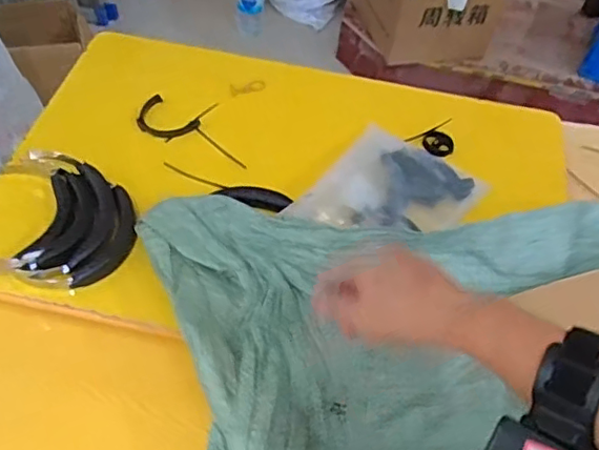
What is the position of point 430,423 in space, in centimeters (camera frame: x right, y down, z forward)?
(10.9, 16.5, 50.7)

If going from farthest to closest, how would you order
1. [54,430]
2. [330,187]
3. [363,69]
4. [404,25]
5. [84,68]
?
[363,69] → [404,25] → [84,68] → [330,187] → [54,430]

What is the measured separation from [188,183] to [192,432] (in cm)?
25.0

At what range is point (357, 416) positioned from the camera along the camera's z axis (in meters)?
0.508

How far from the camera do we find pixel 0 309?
1.765ft

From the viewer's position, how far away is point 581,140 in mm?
734

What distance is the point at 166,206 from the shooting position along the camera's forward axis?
569mm

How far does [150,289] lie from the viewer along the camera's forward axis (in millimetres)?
543

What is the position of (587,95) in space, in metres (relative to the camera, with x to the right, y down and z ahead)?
(0.808, -0.364, 1.731)

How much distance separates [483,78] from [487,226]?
1.290 m

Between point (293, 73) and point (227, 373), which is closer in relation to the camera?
point (227, 373)

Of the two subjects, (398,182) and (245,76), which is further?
(245,76)

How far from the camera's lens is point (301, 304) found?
21.10 inches

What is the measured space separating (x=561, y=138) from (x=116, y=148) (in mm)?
507

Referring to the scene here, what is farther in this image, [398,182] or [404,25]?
[404,25]

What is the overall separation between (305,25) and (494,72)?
2.208ft

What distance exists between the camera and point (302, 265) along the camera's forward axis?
0.538 meters

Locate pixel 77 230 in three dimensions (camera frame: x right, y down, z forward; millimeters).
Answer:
(-204, 5, 556)

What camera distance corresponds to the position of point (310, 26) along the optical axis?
201.7 cm

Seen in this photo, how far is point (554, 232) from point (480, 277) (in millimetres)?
89

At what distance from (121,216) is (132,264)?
0.171ft

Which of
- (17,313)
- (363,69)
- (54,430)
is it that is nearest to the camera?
(54,430)

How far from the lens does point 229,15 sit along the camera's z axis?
7.443 feet
